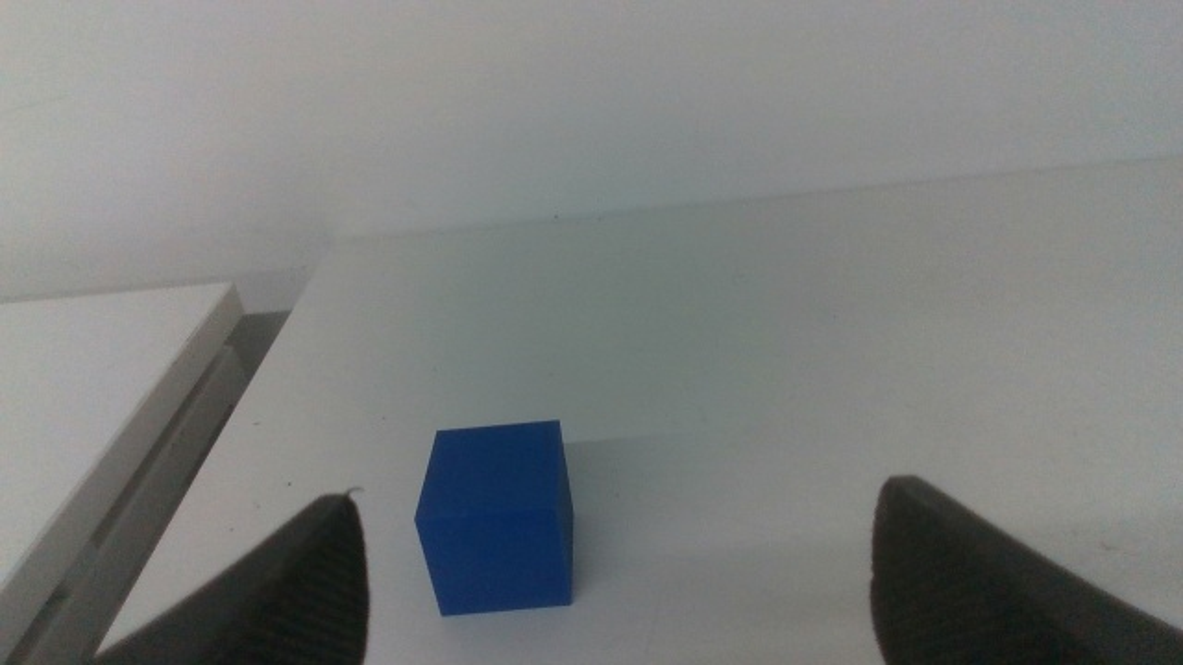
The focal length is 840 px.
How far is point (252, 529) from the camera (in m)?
0.372
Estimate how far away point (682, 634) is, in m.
0.300
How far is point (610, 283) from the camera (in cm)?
53.3
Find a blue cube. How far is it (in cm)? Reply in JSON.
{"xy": [494, 525], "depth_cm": 28.9}
